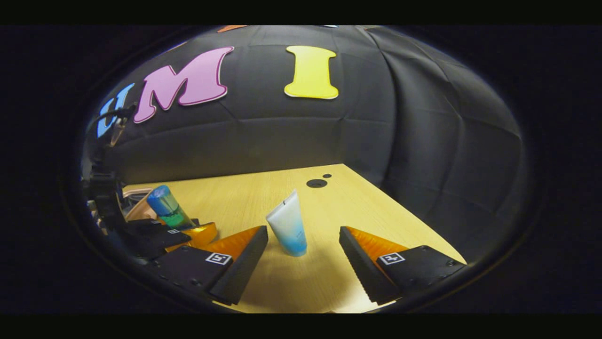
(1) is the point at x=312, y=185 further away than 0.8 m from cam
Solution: No
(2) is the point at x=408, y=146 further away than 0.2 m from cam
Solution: Yes
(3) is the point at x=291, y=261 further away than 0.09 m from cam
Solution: Yes
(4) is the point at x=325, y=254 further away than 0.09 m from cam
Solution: Yes
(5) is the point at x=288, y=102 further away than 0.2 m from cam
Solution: Yes
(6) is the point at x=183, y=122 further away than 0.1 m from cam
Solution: Yes
